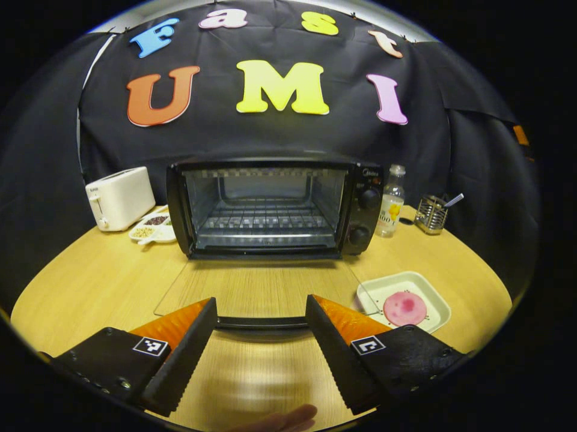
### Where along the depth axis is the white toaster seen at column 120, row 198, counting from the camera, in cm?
34.0 cm

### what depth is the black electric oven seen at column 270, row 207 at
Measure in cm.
45.7 cm

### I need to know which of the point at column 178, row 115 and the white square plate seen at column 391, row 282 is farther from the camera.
The point at column 178, row 115

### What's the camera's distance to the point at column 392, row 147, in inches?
25.3 in

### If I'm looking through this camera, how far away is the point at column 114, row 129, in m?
0.420 m

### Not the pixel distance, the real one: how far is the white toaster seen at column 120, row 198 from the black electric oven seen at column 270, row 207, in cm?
38.9 cm

